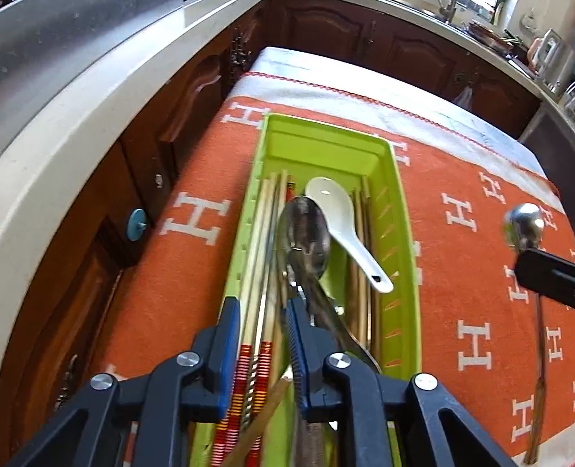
The surface at [356, 161] is how far from the surface at [172, 465]? Use mm. Tell me briefly. About 267 millimetres apart.
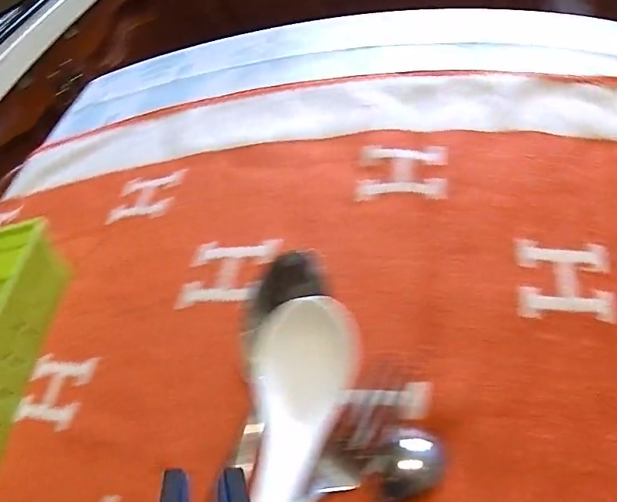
The surface at [144, 50] is how far from the surface at [458, 367]? Use mm. Tell me briefly. About 774 millimetres apart.
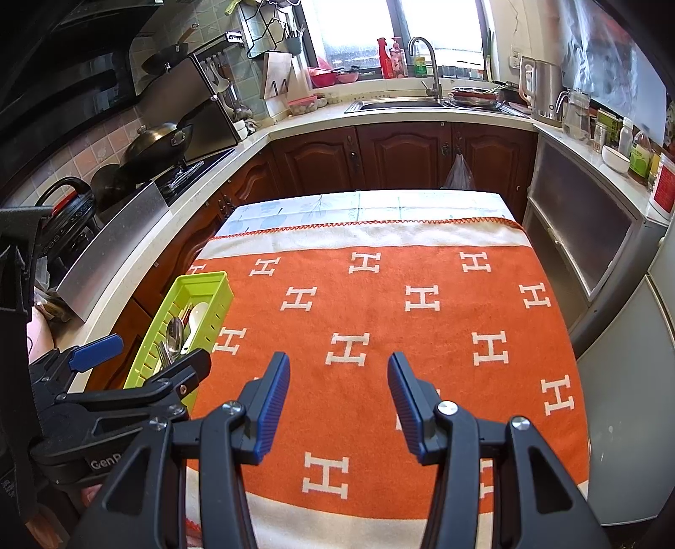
The surface at [309, 251] is how far from the surface at [276, 300]? Use mm. Tell me briefly. About 111 millimetres apart.
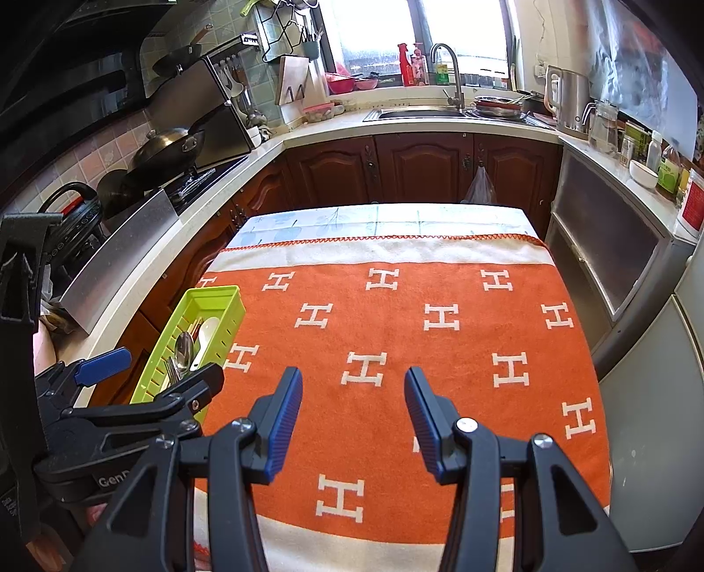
The surface at [279, 105] is how far from the surface at [232, 179]? Use mm. Tell me briefly. About 555 millimetres apart.
